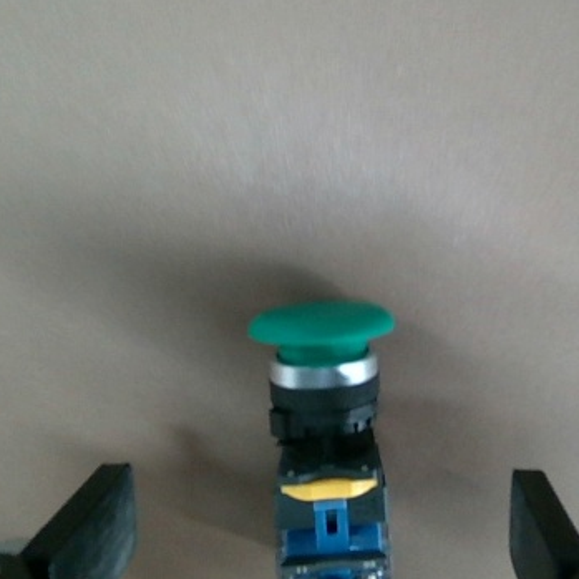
Question: Give me the side offset to the green cap at (321,332), measured from the fingertips. Use m. Tell me briefly.
Answer: Estimate: 0.002 m to the left.

Question: Compute the distance along the gripper's forward axis from the finger tips to the green cap at (321,332). Use m. Tell me briefly.
Answer: Roughly 0.008 m ahead of the tips.

Question: What is the vertical displacement of the green cap at (321,332) from the gripper axis in the gripper frame (m)? Tell me briefly.
Answer: The green cap at (321,332) is 0.038 m up.

